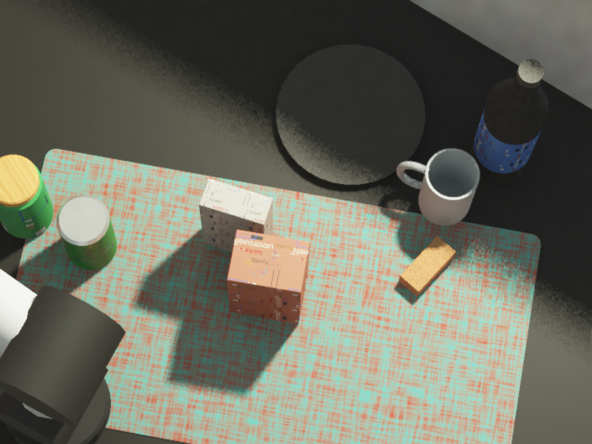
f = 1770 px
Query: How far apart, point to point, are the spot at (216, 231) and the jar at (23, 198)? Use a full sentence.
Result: The distance from the spot at (216, 231) to the jar at (23, 198) is 0.25 meters.
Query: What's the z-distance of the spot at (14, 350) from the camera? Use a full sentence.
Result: From the lens, the spot at (14, 350) is about 1.82 meters away.
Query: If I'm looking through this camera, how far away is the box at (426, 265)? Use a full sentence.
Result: Judging by eye, the box at (426, 265) is 2.27 meters from the camera.
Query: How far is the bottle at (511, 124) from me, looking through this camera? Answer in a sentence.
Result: The distance from the camera to the bottle at (511, 124) comes out to 2.15 meters.
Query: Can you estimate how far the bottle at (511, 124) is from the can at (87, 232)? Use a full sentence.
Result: The direct distance between the can at (87, 232) and the bottle at (511, 124) works out to 0.54 meters.
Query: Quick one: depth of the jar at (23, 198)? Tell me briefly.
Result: The jar at (23, 198) sits 2.17 meters from the camera.
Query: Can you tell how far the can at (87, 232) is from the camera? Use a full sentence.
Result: The can at (87, 232) has a depth from the camera of 2.18 meters.
